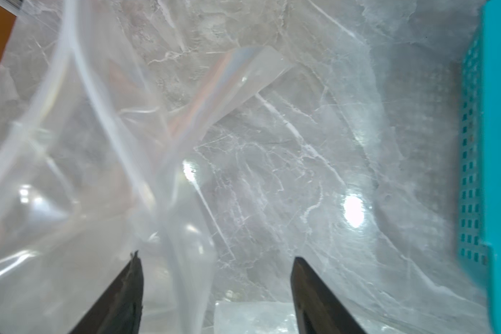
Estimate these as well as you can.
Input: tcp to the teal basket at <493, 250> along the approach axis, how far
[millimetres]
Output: That'd be 26 mm.
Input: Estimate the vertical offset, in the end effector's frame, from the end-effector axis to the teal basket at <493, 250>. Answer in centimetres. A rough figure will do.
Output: It's 2 cm down in the gripper's frame.
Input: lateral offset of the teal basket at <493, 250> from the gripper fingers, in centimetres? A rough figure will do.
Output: That's 14 cm to the right.
